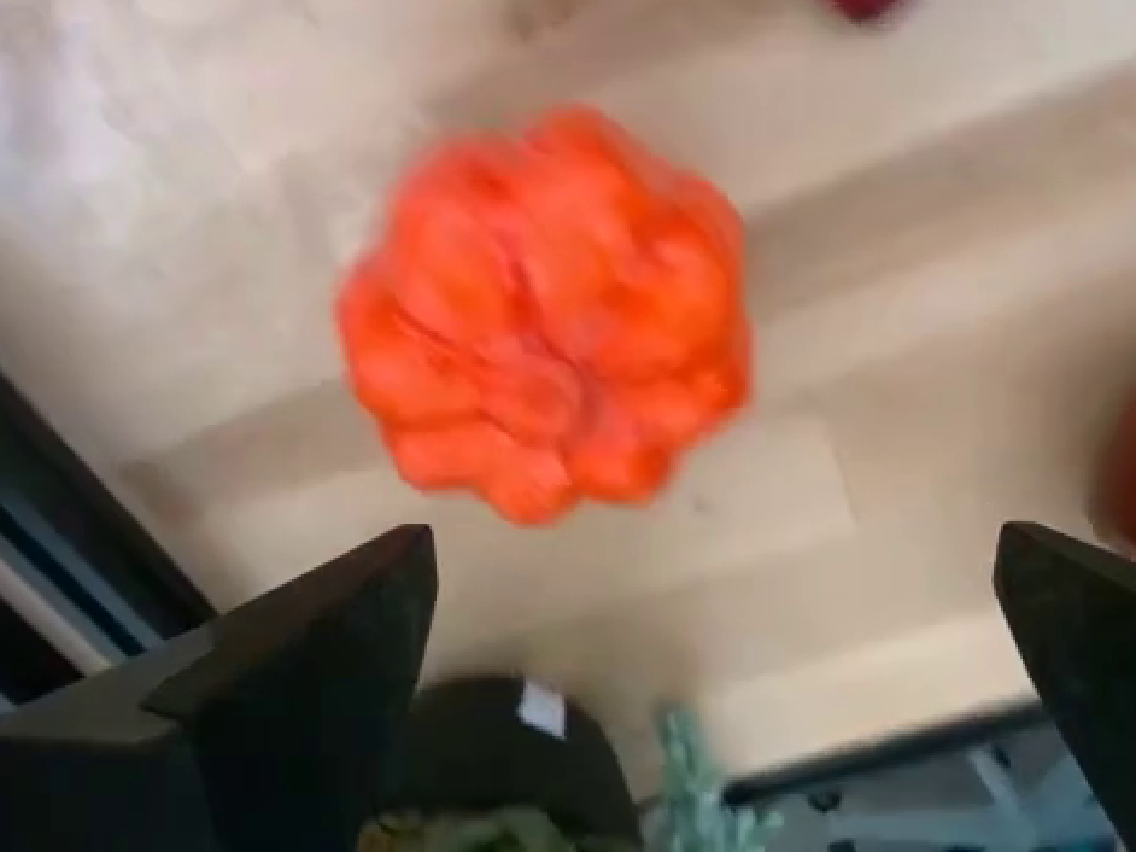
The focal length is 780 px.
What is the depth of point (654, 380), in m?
0.134
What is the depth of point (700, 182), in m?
0.170
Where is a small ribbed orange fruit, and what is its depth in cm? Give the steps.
Position in the image: (546, 310)
Edge pixels: (506, 132), (591, 501)
Apparent size = sqrt((591 - 506)^2 + (501 - 132)^2) = 379 px
Physical size ≈ 6.6 cm
Distance = focal length * physical size / apparent size = 780 * 6.6 / 379 = 13.6 cm
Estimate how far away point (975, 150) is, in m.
0.169
